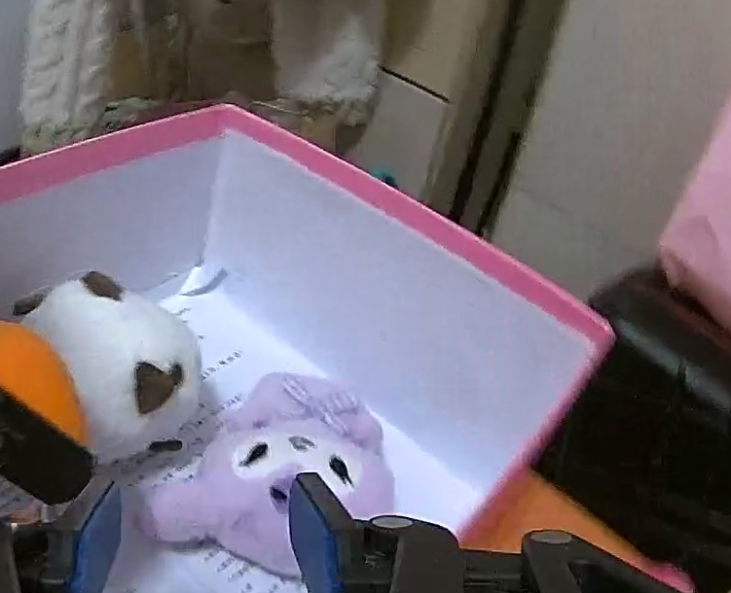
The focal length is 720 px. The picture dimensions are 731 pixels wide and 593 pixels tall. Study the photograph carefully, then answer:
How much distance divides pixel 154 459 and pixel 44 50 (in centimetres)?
73.2

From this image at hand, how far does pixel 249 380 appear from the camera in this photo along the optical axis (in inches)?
13.44

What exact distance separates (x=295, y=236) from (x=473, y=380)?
10.6 centimetres

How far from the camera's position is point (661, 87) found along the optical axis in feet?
2.755

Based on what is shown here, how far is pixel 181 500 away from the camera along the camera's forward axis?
0.248 metres

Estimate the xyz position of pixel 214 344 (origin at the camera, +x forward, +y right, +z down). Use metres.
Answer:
(0.355, -0.075, 0.024)

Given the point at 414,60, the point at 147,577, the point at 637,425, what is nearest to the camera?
the point at 147,577

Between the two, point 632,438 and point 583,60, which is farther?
point 583,60

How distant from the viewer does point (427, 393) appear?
1.056 ft

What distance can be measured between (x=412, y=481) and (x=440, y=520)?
23 mm

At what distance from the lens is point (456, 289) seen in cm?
29.6

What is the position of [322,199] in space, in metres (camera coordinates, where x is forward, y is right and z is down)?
(0.322, -0.018, -0.043)

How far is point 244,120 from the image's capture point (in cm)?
33.0

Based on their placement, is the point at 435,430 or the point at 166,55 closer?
the point at 435,430

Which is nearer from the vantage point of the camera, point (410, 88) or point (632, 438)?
point (632, 438)

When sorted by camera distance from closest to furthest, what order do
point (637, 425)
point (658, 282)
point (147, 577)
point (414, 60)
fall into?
point (147, 577) < point (637, 425) < point (658, 282) < point (414, 60)

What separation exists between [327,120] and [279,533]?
3.289 feet

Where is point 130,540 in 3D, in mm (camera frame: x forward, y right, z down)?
(255, -87, 93)

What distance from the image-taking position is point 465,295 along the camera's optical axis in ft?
0.964

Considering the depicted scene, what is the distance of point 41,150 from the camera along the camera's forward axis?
88.3 centimetres

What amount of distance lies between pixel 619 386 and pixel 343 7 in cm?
69.5

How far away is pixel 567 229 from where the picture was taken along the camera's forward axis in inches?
39.00

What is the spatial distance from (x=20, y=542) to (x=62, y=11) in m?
0.869
